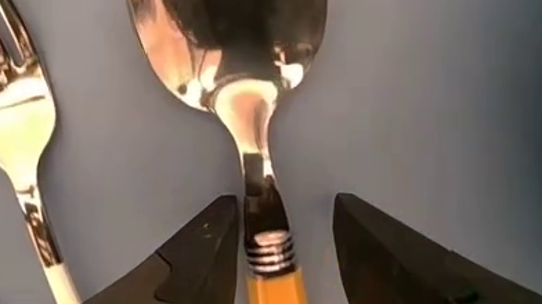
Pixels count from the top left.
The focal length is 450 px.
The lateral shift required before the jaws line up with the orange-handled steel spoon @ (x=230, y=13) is 1.2 cm left.
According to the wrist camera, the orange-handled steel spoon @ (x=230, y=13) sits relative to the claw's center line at 4.8 cm up.
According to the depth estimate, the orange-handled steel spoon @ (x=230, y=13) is 9.7 cm from the camera.
